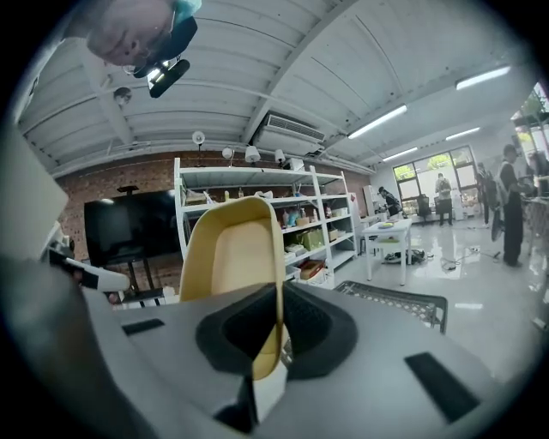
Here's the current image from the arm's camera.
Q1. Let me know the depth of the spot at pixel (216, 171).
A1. 52.6 in.

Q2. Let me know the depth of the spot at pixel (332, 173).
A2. 144.1 in.

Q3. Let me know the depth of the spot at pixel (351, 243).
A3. 108.8 in.

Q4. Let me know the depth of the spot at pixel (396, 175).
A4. 165.9 in.

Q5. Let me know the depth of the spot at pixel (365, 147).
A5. 133.0 in.

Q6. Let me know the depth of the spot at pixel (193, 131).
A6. 67.7 in.

